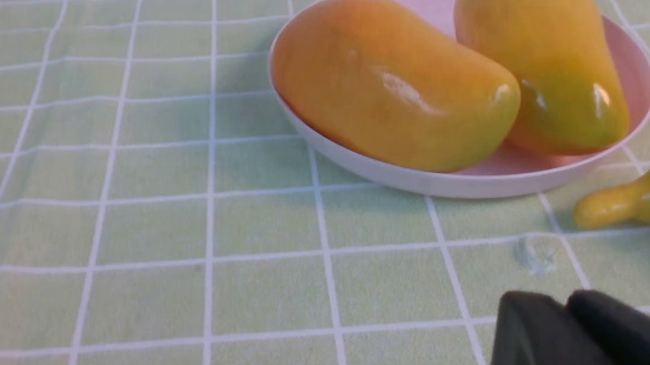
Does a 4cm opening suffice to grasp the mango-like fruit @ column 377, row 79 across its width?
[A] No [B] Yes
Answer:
[A] No
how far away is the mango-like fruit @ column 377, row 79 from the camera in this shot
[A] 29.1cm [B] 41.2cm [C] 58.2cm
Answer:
[A] 29.1cm
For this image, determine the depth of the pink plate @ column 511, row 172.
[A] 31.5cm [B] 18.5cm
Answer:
[A] 31.5cm
